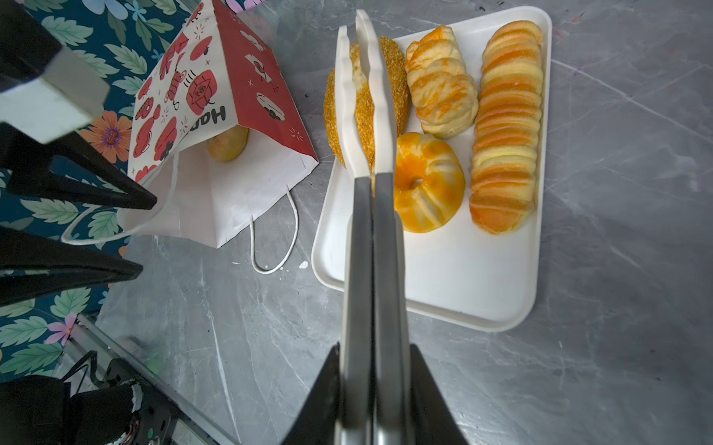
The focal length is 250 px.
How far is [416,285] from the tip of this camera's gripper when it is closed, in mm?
152

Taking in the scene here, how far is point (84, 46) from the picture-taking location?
0.507 meters

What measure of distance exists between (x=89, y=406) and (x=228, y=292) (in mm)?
197

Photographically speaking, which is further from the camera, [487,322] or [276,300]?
[276,300]

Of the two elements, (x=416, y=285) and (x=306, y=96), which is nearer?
(x=416, y=285)

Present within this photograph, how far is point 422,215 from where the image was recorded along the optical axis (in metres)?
0.218

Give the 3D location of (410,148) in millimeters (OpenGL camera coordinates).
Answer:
(35, 57, -232)

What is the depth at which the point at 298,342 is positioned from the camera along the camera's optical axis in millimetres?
281

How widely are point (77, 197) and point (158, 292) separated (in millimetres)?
312

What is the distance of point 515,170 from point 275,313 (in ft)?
0.974

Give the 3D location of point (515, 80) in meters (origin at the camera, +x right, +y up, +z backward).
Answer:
(0.125, 0.111, -0.221)

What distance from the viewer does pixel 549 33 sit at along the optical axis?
0.244 m

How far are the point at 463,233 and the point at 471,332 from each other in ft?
0.263

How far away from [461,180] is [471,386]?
16.0 centimetres

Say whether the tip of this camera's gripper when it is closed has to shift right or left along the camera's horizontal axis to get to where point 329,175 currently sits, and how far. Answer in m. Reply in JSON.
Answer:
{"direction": "left", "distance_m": 0.057}

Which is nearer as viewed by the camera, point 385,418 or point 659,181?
point 385,418

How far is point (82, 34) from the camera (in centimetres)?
50.5

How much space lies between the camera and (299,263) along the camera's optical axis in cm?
31.4

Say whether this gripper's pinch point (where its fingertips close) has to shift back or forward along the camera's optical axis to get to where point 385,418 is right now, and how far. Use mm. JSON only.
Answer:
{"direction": "back", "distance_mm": 33}

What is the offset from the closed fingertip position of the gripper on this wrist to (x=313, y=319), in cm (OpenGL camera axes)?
(-6.6, -6.0, -18.8)

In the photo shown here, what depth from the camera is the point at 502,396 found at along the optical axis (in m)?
0.191

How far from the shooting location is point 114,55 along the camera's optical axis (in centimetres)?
54.5

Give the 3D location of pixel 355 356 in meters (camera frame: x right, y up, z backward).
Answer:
(-0.005, -0.036, -0.067)

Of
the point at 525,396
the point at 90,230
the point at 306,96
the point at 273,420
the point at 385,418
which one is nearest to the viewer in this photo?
the point at 385,418

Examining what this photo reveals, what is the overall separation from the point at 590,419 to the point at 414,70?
30.5cm

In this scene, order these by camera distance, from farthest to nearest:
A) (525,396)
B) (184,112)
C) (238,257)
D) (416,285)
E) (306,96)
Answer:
(306,96), (238,257), (184,112), (416,285), (525,396)

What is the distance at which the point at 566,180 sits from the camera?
8.36 inches
